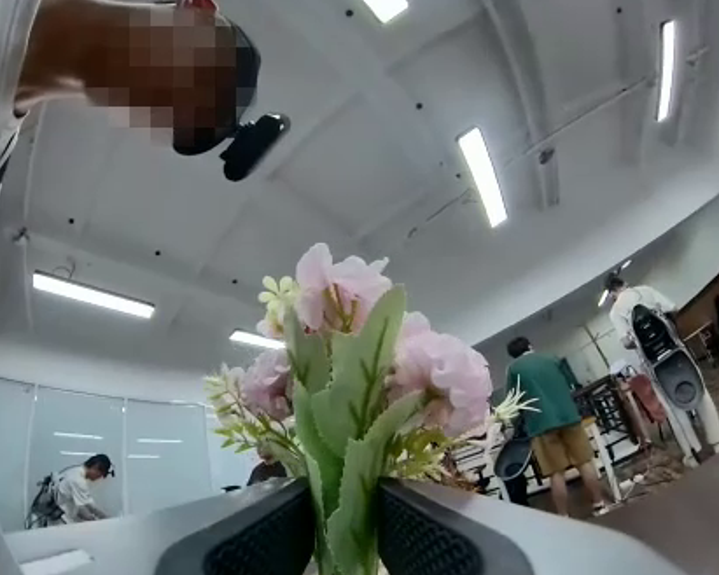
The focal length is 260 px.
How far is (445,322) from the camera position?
12.426 feet

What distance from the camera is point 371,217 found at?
3.375m

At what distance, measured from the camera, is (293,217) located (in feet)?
10.062

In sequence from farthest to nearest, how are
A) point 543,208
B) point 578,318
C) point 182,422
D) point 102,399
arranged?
point 578,318, point 543,208, point 182,422, point 102,399

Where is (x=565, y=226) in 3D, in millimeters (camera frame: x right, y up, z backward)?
(2841, 961, -3233)

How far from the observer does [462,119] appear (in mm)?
2580

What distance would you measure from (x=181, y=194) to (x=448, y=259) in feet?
12.077

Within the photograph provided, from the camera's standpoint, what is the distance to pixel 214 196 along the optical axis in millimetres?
2560

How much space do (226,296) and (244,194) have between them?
4.747 feet

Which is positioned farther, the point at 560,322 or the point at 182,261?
the point at 560,322

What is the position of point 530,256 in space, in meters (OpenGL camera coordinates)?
(2.359, 0.511, -3.390)

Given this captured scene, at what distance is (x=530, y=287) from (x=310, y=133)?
3176 mm

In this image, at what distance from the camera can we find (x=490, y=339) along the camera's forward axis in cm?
342.2

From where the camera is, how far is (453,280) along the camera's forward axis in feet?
13.004

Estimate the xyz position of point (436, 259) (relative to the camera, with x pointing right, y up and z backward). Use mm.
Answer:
(1212, 460, -4175)

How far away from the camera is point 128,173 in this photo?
6.687ft

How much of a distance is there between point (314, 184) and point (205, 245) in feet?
4.776

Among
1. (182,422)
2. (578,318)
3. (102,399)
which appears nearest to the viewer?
(102,399)

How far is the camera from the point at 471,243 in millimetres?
4007

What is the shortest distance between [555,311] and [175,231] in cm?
695.4

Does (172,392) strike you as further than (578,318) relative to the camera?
No

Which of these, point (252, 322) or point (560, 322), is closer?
point (252, 322)

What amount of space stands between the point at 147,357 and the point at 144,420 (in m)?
0.925
